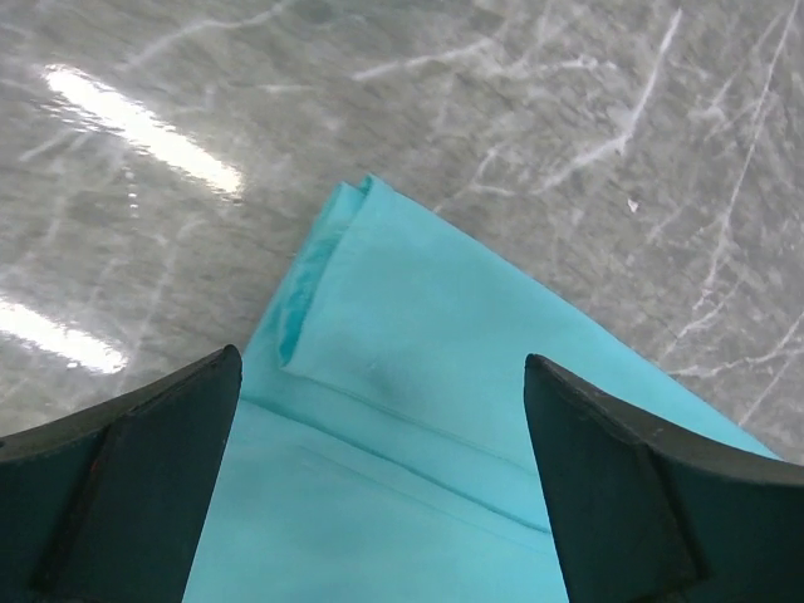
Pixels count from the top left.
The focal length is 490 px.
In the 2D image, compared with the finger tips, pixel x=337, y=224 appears higher.
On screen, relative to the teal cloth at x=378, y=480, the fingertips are higher.
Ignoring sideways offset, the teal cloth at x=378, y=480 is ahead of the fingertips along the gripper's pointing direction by 1.8 cm.
